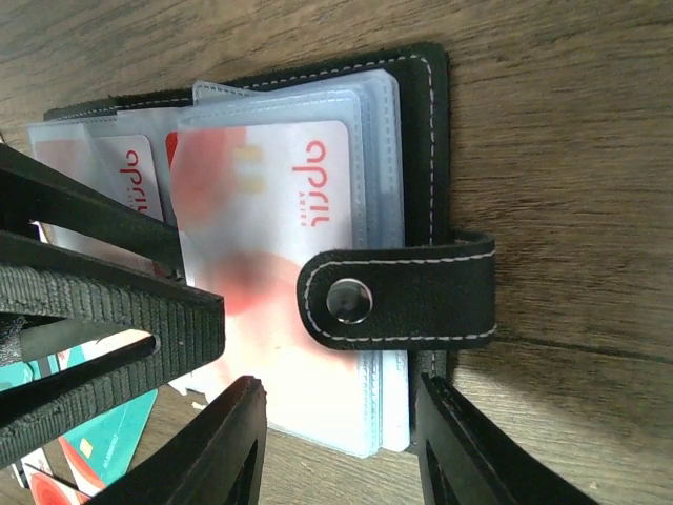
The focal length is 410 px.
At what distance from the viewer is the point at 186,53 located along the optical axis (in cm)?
12.3

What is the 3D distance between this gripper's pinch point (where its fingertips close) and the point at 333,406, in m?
0.011

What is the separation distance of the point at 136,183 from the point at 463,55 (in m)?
0.101

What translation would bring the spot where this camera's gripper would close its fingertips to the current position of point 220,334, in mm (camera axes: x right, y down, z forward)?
(-28, -15, 1)

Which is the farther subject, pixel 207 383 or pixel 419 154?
pixel 207 383

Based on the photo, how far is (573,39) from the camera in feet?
0.257

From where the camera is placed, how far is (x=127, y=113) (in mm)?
123

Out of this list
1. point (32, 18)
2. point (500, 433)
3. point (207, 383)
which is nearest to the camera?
point (500, 433)

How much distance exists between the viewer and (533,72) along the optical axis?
8.3 cm

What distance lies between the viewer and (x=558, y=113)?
0.082 meters

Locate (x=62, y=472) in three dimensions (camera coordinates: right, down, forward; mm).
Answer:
(-161, 130, 240)

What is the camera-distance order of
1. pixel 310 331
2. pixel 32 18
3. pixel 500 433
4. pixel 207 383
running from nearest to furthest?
pixel 500 433 → pixel 310 331 → pixel 207 383 → pixel 32 18

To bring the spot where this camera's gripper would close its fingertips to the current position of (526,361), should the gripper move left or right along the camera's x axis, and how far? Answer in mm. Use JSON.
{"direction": "right", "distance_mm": 44}

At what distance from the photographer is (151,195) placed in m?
0.126

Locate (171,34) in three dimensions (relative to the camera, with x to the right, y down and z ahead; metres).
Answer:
(-0.049, -0.066, 0.124)

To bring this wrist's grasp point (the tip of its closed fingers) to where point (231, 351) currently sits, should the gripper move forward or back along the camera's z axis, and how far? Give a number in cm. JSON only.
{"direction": "forward", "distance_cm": 2.5}

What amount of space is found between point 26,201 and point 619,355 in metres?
0.149

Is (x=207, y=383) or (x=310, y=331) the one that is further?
(x=207, y=383)

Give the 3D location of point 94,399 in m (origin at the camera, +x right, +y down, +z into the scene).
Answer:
(-0.052, 0.032, 0.088)

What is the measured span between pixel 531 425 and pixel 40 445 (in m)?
0.112

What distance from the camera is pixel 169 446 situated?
62mm

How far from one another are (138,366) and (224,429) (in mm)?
33

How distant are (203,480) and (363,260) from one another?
4.7 centimetres

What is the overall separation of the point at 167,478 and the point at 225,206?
0.222 feet

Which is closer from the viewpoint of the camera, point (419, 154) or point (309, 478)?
point (419, 154)

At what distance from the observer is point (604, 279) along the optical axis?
3.37 inches

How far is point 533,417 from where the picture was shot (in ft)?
0.328
